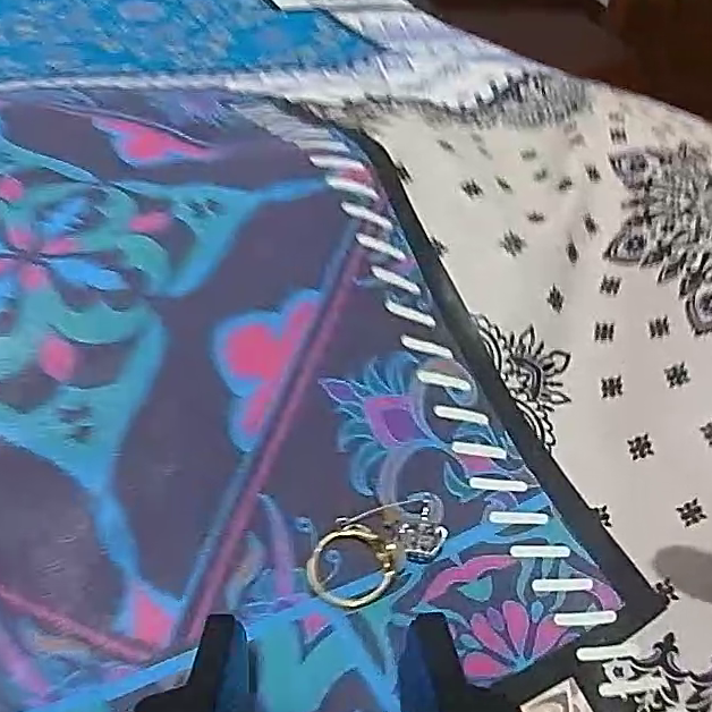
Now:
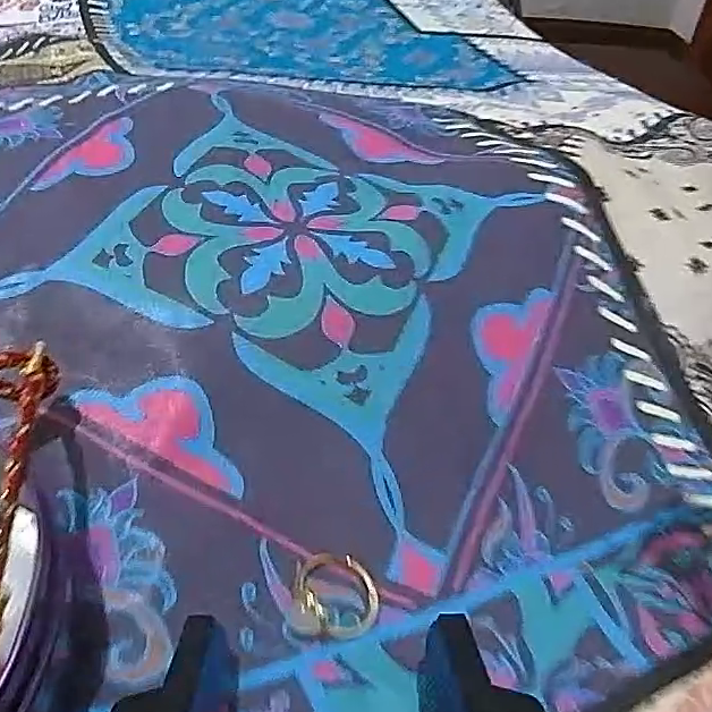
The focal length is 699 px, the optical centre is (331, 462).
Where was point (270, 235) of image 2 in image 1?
[0, 267]
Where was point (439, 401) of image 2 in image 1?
[173, 432]
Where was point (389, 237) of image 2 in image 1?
[126, 253]
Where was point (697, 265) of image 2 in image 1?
[514, 244]
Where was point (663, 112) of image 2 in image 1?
[519, 73]
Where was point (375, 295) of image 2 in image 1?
[100, 321]
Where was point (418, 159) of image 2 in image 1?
[190, 156]
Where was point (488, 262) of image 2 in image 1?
[240, 267]
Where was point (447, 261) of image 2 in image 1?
[189, 272]
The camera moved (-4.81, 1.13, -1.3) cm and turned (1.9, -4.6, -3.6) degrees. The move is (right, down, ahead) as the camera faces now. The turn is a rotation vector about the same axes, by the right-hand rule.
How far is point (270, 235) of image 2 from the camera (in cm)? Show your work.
Same point in image 1: (0, 267)
Lens distortion: too large to triangulate
Depth by eye ~ 17.0 cm
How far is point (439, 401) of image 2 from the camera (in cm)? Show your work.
Same point in image 1: (173, 432)
Lens distortion: small
Corrected for the turn = (173, 432) rotated by (-1.9, 4.6, 3.6) degrees = (233, 448)
Disparity in x = 233 - 439 = -206 px
Pixels from centre = 233 - 331 = -98 px
Depth = (focal length * move right - pixels from centre * move ahead) / disparity = (699 * (-4.81) - (-98) * (-1.3)) / (-206) = (-3362.19 - 127.4) / (-206) = -3489.59 / (-206) = 16.9 cm
